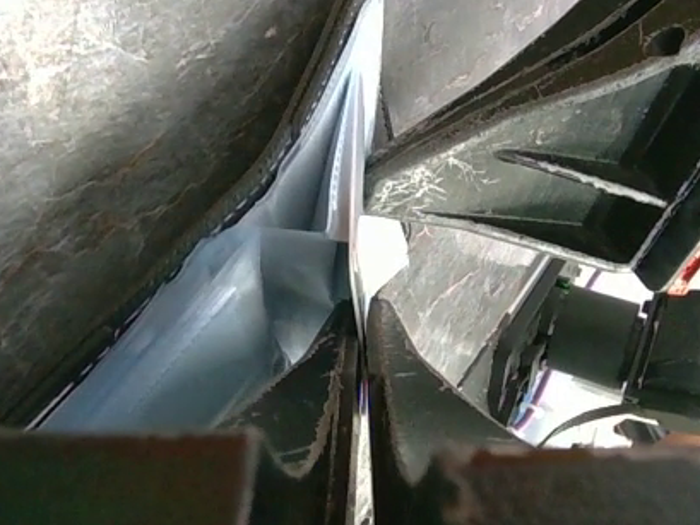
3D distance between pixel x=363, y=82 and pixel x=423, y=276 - 11.5 cm.
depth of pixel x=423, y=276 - 25.4 cm.
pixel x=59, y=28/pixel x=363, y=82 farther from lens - Pixel x=363, y=82.
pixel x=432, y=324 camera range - 28.2 cm.
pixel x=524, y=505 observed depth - 3.2 cm.
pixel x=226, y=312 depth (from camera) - 13.6 cm.
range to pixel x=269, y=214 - 13.7 cm.
